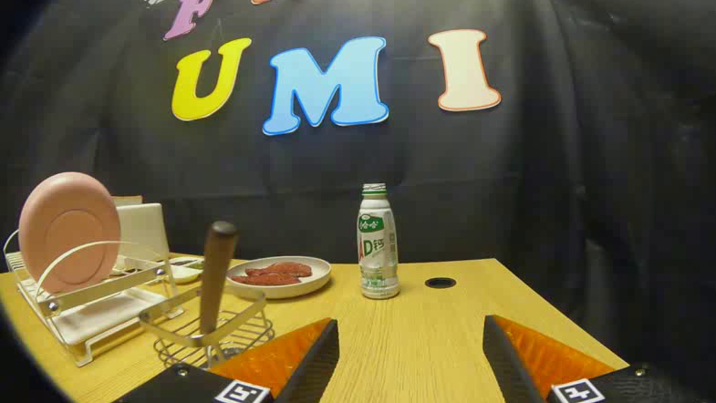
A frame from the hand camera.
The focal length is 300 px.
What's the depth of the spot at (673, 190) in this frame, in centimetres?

31.0 centimetres

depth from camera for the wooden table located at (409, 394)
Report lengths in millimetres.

174 millimetres

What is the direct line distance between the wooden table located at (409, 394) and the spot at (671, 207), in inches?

22.4 inches

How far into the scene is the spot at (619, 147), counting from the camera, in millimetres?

459 millimetres

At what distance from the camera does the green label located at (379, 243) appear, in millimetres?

431 millimetres

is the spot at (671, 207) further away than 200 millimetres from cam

Yes

